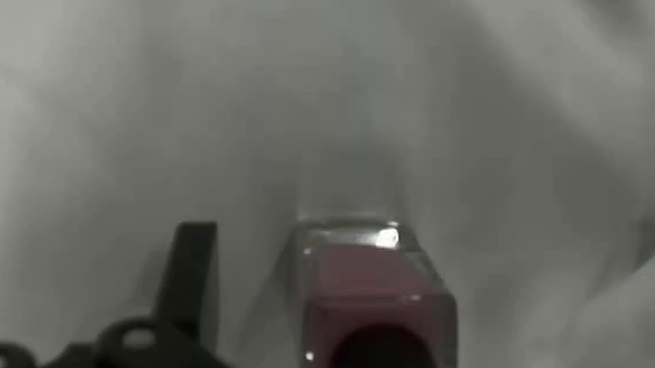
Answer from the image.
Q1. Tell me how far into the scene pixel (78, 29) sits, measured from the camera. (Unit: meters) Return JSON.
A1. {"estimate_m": 0.159}

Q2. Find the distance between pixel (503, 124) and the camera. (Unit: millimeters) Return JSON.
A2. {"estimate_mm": 170}

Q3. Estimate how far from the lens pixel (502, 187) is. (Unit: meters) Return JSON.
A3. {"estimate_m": 0.173}

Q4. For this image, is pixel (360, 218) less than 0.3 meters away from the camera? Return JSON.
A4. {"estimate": true}

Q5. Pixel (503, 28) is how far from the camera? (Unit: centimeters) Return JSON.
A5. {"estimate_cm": 16.7}

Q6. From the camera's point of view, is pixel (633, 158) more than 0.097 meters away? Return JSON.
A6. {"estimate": true}

